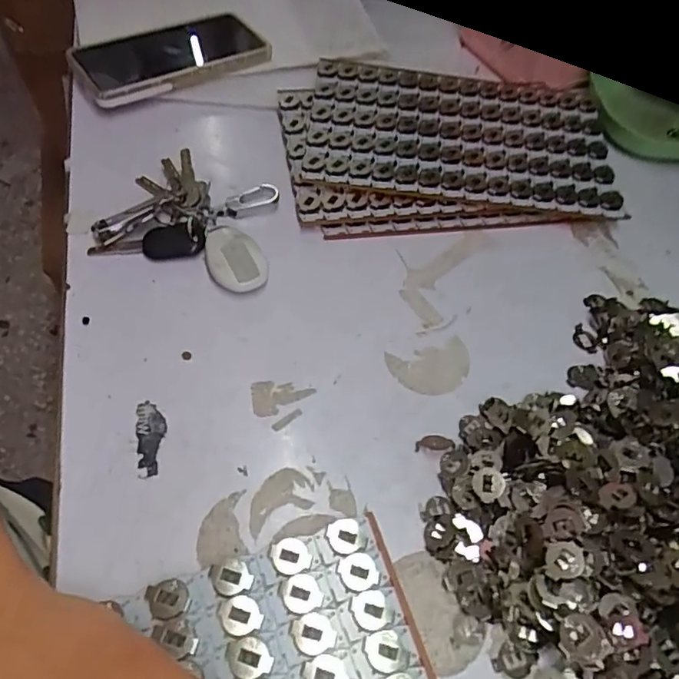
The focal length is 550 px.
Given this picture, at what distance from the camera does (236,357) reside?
0.345 m

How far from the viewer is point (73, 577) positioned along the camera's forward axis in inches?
10.50

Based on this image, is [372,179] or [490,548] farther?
[372,179]

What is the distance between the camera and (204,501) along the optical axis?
0.967ft

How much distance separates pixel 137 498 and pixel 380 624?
5.49 inches

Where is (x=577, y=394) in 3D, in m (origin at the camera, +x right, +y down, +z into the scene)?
(0.148, 0.034, 0.346)

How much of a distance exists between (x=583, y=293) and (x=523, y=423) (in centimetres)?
12.5

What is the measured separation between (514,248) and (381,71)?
0.197 m

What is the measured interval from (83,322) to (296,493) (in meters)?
0.176

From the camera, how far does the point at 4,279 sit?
133.0cm

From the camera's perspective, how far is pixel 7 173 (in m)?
1.534

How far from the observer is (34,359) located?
1190 millimetres

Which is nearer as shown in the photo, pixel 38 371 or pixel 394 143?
pixel 394 143

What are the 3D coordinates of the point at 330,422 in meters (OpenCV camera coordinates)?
(-0.005, 0.049, 0.327)

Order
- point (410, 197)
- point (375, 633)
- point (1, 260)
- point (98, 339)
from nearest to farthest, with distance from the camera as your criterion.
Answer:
point (375, 633) → point (98, 339) → point (410, 197) → point (1, 260)

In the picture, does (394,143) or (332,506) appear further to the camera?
(394,143)

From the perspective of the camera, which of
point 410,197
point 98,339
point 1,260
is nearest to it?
point 98,339

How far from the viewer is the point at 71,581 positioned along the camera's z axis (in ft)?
0.872

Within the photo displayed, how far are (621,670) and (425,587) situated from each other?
0.095 m

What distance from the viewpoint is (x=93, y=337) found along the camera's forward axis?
35.0 cm

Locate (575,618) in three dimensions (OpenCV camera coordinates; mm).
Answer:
(108, 128, 253)

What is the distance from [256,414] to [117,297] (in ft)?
0.419

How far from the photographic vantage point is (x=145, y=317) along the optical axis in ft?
1.182
